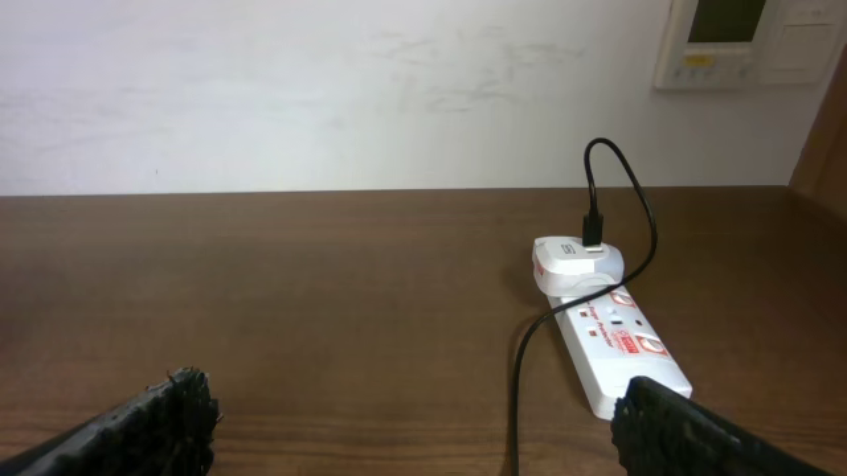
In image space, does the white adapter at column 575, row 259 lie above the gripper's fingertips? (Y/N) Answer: Y.
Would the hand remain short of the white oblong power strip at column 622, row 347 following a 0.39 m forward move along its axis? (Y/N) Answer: N.
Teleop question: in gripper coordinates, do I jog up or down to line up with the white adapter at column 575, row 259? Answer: Down.
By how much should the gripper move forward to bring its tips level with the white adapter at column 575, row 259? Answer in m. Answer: About 0.242 m.
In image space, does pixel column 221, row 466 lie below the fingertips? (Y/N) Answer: Y.
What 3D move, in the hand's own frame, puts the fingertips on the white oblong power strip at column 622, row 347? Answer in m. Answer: Right: 0.145 m / down: 0.129 m / forward: 0.176 m.
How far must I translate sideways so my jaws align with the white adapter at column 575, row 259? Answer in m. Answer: Right: 0.126 m.
